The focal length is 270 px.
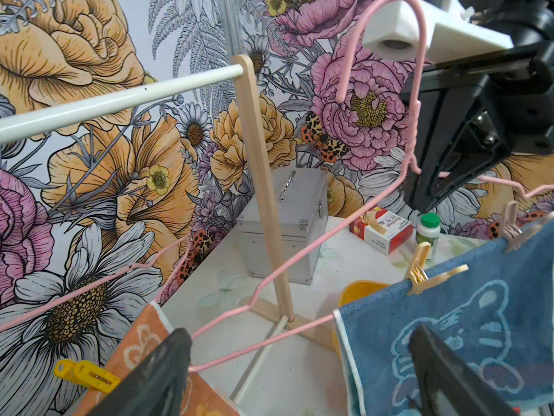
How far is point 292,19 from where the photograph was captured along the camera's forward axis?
652 millimetres

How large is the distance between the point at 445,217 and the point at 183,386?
80.1cm

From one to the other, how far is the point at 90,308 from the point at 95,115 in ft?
1.450

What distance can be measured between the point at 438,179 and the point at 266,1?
681 millimetres

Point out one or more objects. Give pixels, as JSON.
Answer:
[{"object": "pink hanger", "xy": [412, 133]}]

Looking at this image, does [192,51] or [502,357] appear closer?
[502,357]

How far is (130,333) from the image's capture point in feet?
0.989

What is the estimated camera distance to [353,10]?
0.580 meters

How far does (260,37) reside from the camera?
2.332 feet

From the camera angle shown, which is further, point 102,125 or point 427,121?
point 102,125

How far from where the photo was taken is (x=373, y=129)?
69.4 centimetres

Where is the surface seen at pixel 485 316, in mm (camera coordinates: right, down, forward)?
(230, 111, 279)

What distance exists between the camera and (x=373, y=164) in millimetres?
743

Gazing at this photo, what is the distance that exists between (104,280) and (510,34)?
0.653 m

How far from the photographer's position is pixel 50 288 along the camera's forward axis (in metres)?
0.472

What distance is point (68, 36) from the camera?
1.415 ft

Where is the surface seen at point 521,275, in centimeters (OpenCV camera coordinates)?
(25.9, 6.7, 26.1)

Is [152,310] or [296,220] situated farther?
[296,220]
